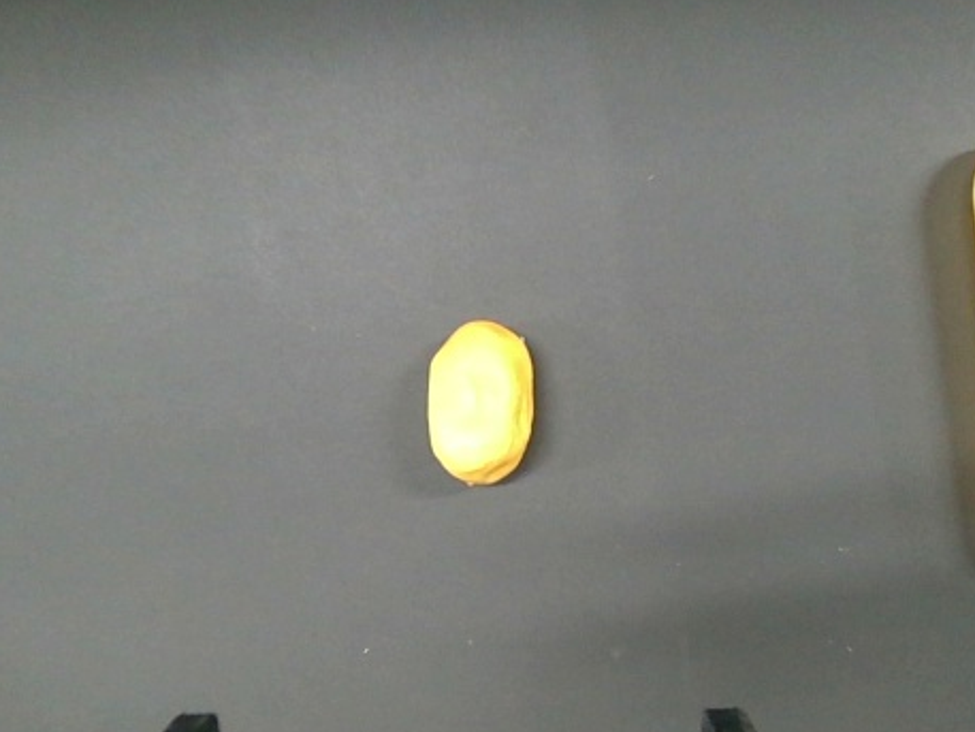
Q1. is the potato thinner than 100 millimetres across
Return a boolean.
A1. true

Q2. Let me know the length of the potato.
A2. Estimated 94 millimetres.

